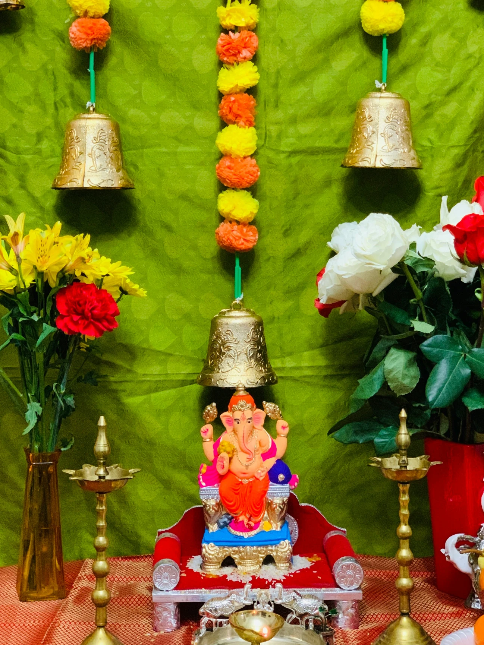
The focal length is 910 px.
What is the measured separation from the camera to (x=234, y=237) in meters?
1.74

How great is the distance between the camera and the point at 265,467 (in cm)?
153

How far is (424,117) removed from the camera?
5.94 ft

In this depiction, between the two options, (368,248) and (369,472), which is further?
(369,472)

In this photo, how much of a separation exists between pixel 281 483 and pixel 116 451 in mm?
421

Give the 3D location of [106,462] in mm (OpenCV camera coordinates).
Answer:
(-256, 266, 1732)

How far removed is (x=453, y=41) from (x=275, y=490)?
948 mm

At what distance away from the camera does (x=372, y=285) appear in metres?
1.52

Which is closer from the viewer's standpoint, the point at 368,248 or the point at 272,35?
the point at 368,248

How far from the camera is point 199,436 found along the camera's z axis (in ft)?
6.02

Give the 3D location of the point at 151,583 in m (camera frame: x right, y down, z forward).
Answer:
(-0.16, 0.47, 1.65)

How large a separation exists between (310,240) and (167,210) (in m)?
0.29

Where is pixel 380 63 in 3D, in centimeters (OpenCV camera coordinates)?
(28, -51, 180)

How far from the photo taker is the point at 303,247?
5.97ft

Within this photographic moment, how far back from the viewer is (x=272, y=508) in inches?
60.4

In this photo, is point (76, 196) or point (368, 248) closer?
point (368, 248)

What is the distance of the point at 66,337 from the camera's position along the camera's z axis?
5.39 feet

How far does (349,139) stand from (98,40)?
524 millimetres

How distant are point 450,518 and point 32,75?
1.14m

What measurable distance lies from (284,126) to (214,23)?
0.80ft

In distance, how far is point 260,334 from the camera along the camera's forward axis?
1708 millimetres
